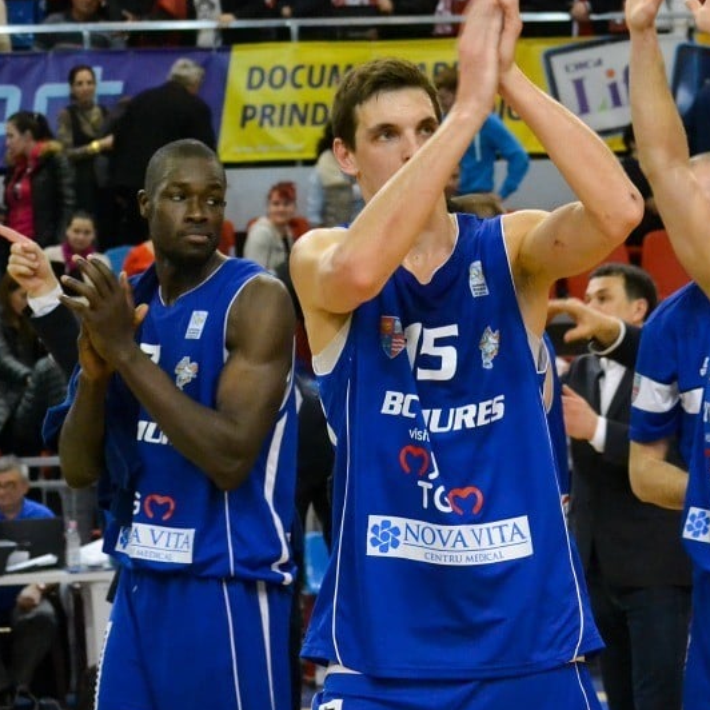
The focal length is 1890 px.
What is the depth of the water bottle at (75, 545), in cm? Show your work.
Edges: (69, 519), (76, 572)
Actual size: about 27.0 cm
Size in pixels = sqrt((76 - 69)^2 + (572 - 519)^2) = 53 px
Distance from the camera = focal length * actual size / size in pixels = 1890 * 27.0 / 53 = 962.8 cm
